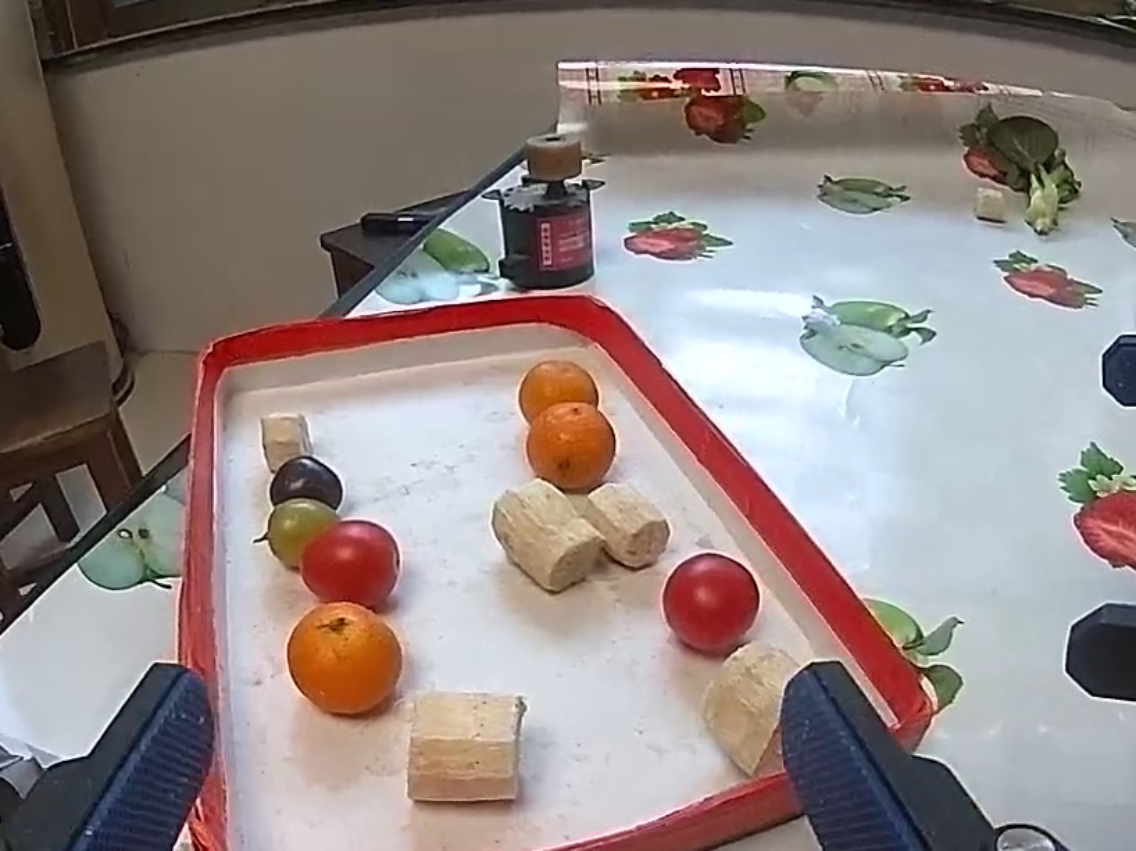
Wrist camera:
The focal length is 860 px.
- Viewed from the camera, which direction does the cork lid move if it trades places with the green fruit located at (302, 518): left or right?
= left
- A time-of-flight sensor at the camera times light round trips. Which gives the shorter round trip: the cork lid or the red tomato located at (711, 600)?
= the red tomato
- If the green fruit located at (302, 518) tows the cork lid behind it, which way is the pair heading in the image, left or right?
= left
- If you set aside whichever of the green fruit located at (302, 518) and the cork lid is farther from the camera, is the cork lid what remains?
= no
